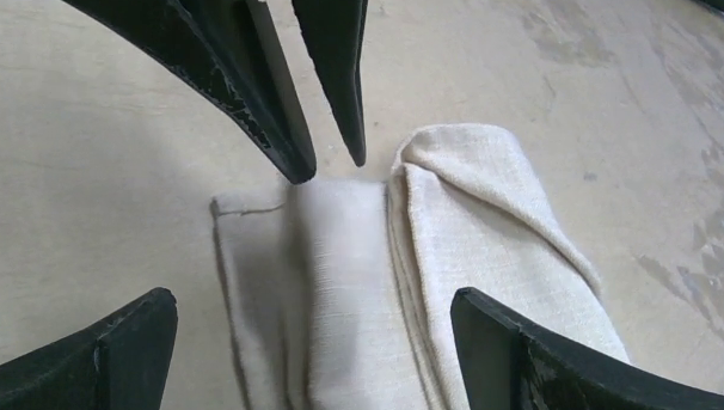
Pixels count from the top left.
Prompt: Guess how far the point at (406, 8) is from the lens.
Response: approximately 13.0in

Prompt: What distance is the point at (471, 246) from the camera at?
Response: approximately 8.9in

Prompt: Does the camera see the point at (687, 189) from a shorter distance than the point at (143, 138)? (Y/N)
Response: N

